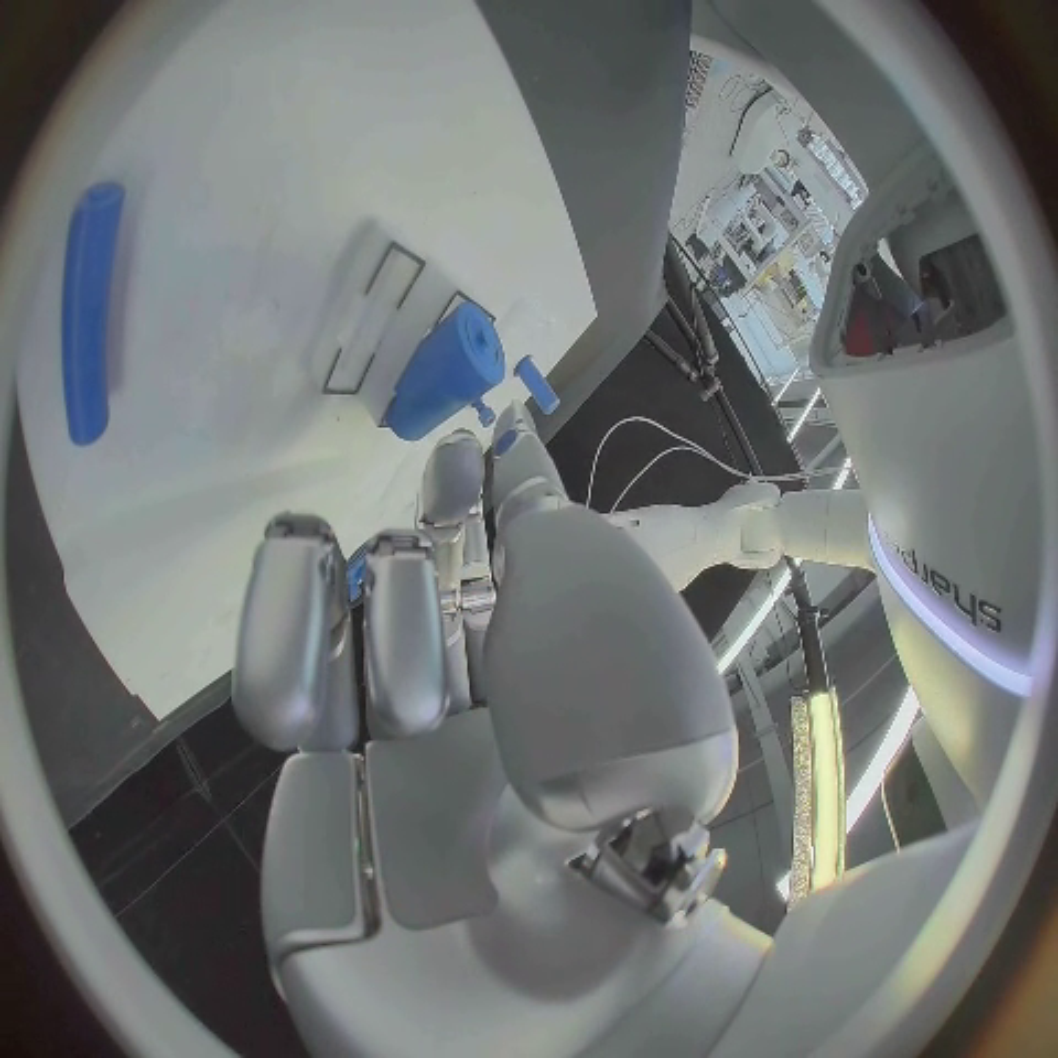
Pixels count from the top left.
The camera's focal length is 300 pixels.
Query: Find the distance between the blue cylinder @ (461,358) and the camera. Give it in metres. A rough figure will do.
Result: From the lens, the blue cylinder @ (461,358) is about 0.11 metres away.
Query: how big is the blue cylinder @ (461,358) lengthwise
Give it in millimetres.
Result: The maximum extent of the blue cylinder @ (461,358) is roughly 61 millimetres.
